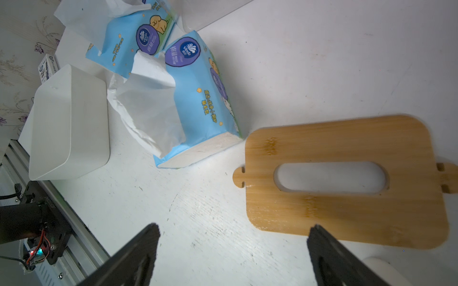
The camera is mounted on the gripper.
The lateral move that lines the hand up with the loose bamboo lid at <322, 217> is 94 mm to the right.
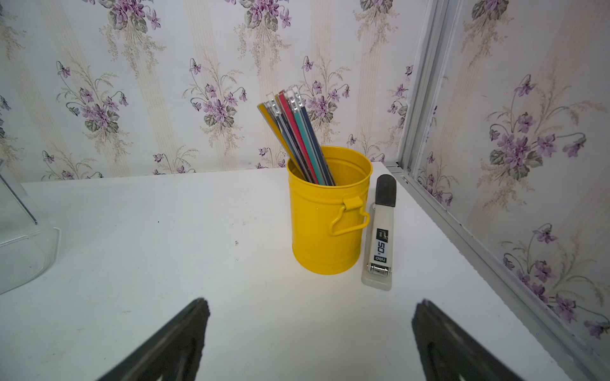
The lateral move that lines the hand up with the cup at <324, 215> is 17 mm to the right.
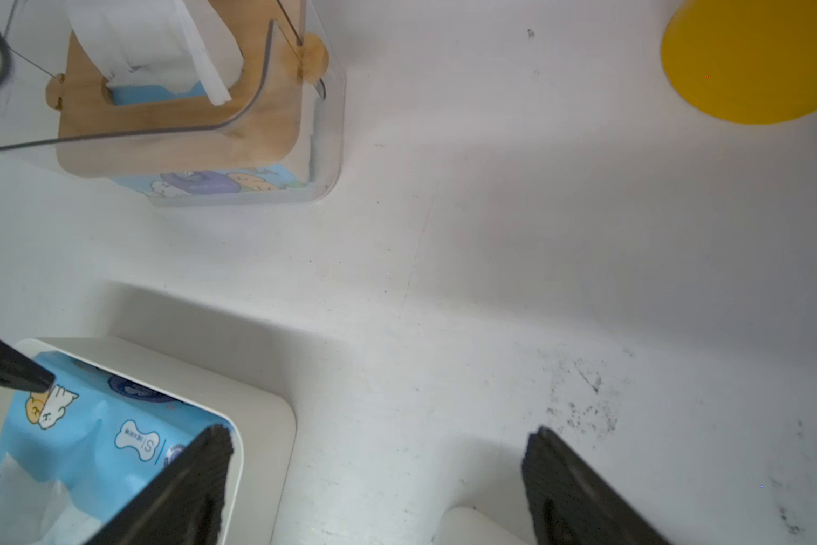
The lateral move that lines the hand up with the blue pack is 149 mm to the left.
